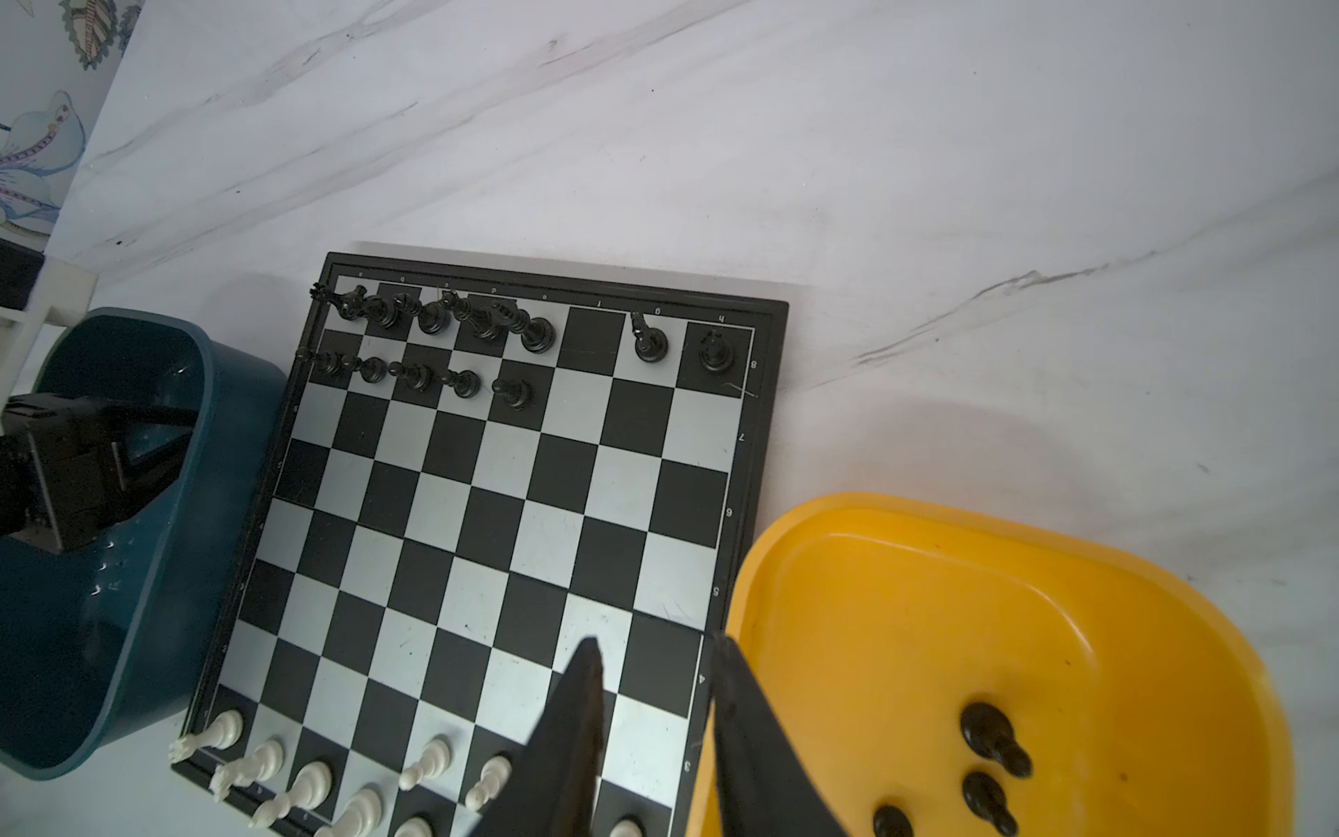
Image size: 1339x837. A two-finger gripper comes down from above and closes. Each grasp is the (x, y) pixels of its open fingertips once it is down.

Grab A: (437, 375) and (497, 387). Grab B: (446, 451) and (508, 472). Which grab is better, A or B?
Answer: A

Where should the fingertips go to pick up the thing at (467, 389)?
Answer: [[466, 356], [466, 412]]

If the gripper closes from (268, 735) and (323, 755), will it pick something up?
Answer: No

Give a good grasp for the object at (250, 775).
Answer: [[245, 827], [278, 704]]

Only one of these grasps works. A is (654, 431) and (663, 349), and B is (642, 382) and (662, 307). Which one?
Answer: B

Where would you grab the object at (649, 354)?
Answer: [[623, 337], [681, 350]]

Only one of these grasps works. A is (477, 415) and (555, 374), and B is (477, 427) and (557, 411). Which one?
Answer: A

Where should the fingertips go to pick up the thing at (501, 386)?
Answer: [[477, 399], [557, 387]]

